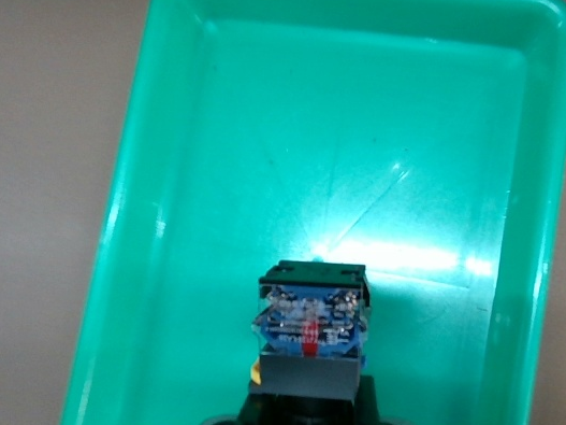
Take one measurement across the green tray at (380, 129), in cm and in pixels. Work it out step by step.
Physical span: about 24.6 cm
Edge pixels: (107, 208), (549, 269)
Apparent span = sqrt((549 - 107)^2 + (269 - 208)^2) = 446 px
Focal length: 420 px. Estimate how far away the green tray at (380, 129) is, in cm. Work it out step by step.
Depth = focal length * physical span / apparent span = 420 * 24.6 / 446 = 23.2 cm
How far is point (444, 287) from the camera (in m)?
0.244
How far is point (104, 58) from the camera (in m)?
0.278
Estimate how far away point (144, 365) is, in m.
0.257
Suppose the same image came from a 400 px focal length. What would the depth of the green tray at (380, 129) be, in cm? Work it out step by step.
Depth = focal length * physical span / apparent span = 400 * 24.6 / 446 = 22.1 cm
